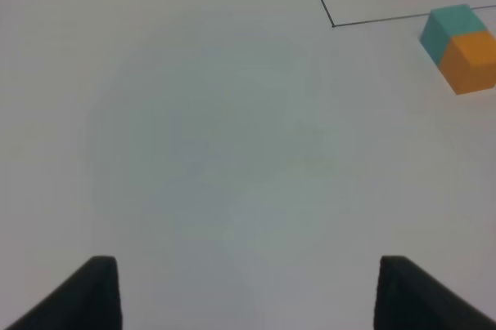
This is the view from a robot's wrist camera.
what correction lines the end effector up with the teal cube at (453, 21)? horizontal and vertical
20.8 centimetres right; 0.1 centimetres up.
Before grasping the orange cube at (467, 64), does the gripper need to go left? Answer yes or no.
No.
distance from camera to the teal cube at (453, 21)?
49.0 centimetres.
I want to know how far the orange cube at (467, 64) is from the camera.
45.8 centimetres.
